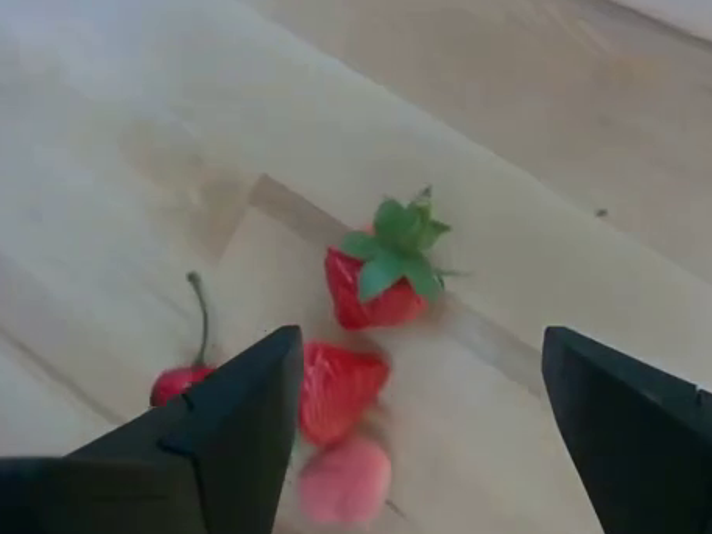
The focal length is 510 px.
What depth would a depth sensor at the camera report for pixel (419, 200)?
16.0 cm
Which object, pixel (457, 281) or pixel (150, 214), has more distance to the camera?
Pixel (150, 214)
Is it pixel (443, 106) or pixel (563, 424) that's farther from the camera?
Pixel (443, 106)
Give the depth of pixel (318, 301) relative to the camera.
17.6 cm
distance from camera to pixel (379, 383)?
16.4 cm
